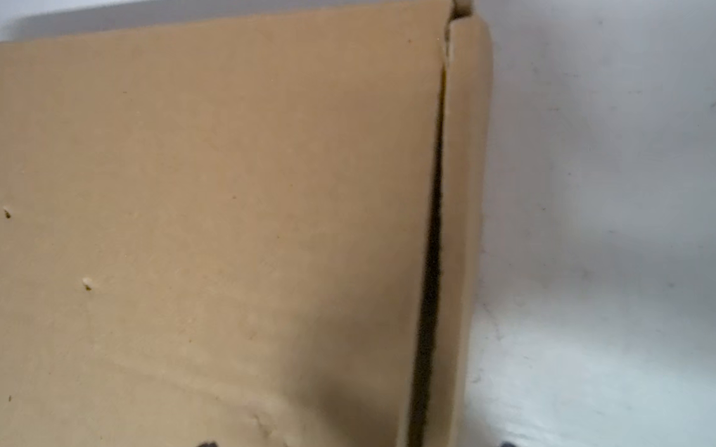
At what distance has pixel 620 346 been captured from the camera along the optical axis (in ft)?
0.47

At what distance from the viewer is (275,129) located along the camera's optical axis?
0.419ft

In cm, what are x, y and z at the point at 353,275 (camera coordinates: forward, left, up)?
(11.7, 0.1, -1.3)

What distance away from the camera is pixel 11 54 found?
0.19 meters

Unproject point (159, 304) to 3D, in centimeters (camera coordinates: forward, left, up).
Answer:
(13.7, 6.4, -2.4)

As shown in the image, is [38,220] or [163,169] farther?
[38,220]

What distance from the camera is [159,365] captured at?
135 millimetres

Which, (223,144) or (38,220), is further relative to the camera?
(38,220)

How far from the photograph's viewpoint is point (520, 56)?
0.502ft

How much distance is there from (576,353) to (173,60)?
0.17m

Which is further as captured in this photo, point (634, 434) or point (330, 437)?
point (634, 434)

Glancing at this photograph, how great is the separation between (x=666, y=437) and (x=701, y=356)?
28mm

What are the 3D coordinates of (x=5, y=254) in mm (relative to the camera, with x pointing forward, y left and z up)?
(171, 142, -12)

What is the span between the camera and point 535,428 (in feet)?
0.51

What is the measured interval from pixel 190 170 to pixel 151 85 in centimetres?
3.7

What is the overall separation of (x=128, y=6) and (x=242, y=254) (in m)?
0.17

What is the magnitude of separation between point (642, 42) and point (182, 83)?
5.99 inches

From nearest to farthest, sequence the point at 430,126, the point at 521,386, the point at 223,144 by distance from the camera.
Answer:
the point at 430,126 < the point at 223,144 < the point at 521,386

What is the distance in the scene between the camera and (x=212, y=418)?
0.13 m

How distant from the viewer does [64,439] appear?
148mm

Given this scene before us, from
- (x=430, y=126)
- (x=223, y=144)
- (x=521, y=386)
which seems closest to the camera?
(x=430, y=126)

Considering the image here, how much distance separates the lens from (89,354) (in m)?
0.15

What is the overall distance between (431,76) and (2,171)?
0.18m
